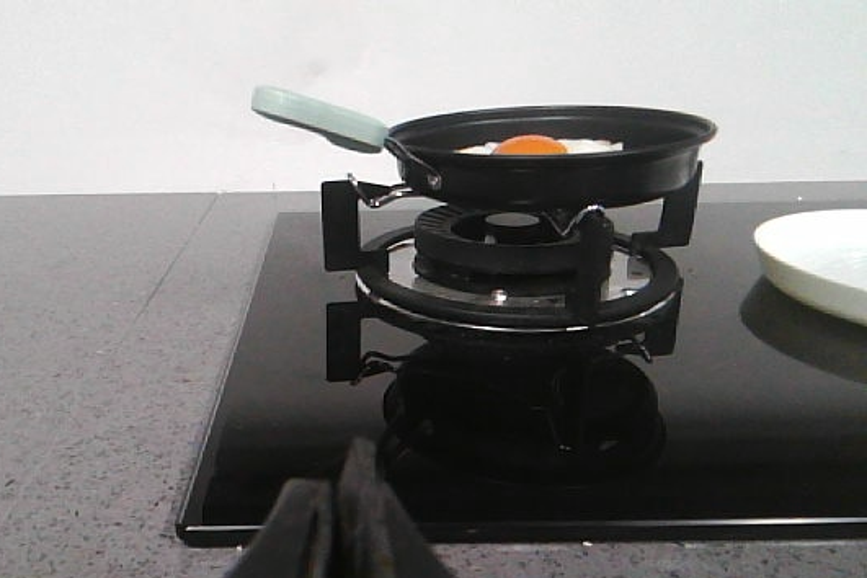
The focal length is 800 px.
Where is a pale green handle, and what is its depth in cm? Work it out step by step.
Pixel: (315, 115)
Opposite edges: (252, 97), (384, 141)
Size in the image = √((384 - 252)² + (141 - 97)²) = 139 px
True size ≈ 6.1 cm
Depth = focal length × true size / size in the image = 800 × 6.1 / 139 = 35.1 cm
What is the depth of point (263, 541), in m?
0.100
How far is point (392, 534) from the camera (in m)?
0.100
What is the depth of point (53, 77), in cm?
67.6
